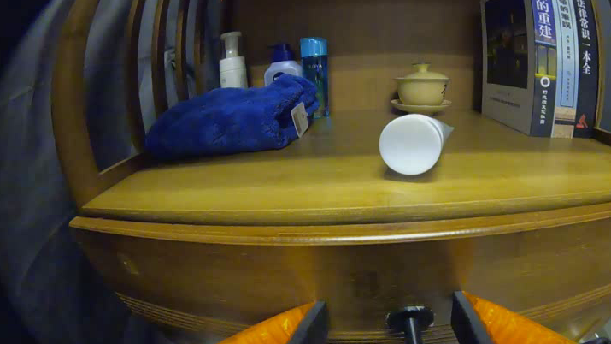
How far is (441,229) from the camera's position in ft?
0.362

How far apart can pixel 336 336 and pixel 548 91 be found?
32.4 centimetres

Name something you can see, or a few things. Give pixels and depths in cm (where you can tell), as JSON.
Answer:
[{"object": "white tube", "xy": [414, 143], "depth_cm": 14.6}, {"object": "saucer", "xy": [420, 108], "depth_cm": 35.2}, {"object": "folded blue towel", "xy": [228, 121], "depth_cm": 25.3}, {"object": "dark round knob", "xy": [414, 341]}, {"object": "countertop", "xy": [309, 189], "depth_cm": 16.2}]

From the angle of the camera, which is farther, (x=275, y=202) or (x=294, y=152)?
(x=294, y=152)

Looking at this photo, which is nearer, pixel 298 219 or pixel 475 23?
pixel 298 219

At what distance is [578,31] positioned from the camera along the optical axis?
158mm

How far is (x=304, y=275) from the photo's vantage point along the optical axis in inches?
5.13

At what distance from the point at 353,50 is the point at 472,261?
43.1cm

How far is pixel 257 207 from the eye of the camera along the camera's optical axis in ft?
0.487

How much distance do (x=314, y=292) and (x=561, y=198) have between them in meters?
0.149

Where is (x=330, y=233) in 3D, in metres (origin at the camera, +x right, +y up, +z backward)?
(0.011, -0.032, -0.125)

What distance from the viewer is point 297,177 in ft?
0.601

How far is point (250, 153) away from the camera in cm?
26.1

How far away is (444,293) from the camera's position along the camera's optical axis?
120 millimetres

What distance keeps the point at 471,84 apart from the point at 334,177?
391 mm

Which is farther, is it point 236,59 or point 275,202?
point 236,59

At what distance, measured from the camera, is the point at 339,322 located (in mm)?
140

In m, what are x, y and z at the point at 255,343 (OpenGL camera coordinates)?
(-0.027, -0.081, -0.097)
